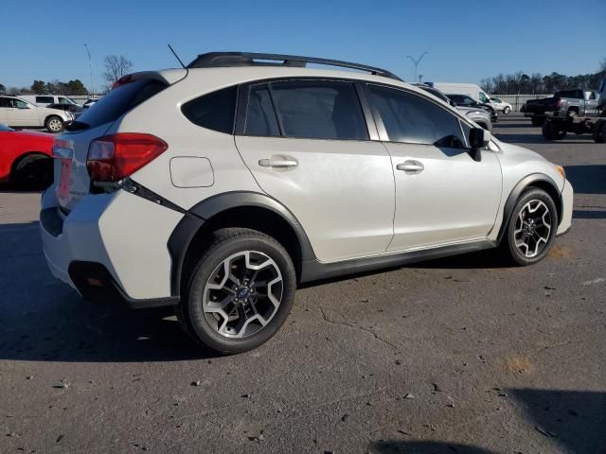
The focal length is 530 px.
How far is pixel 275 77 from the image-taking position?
11.8 feet

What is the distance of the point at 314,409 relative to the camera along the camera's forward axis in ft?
9.02

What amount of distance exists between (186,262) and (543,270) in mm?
3415

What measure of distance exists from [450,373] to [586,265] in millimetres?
2747

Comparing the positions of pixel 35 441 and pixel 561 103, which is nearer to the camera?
pixel 35 441

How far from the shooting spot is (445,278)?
186 inches

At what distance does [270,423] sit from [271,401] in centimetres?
20

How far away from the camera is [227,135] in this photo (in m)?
3.27

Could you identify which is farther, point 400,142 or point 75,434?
point 400,142

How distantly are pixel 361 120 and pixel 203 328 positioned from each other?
1874 mm

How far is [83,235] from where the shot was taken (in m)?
2.94

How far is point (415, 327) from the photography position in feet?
12.2

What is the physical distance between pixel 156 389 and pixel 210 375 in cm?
31

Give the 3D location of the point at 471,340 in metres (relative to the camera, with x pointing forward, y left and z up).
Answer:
(3.51, -1.11, -0.75)

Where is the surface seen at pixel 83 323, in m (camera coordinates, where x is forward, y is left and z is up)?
(3.85, 1.59, -0.70)

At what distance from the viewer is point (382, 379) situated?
119 inches

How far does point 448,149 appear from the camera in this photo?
431 centimetres

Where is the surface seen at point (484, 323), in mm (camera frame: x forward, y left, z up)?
(3777, -1288, -683)

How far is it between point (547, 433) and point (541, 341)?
106 cm

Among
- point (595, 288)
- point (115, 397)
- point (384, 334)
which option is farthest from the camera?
point (595, 288)

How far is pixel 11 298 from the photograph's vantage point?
14.2ft

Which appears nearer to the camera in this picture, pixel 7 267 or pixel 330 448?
pixel 330 448

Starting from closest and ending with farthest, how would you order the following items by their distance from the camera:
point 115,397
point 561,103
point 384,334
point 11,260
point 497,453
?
point 497,453, point 115,397, point 384,334, point 11,260, point 561,103
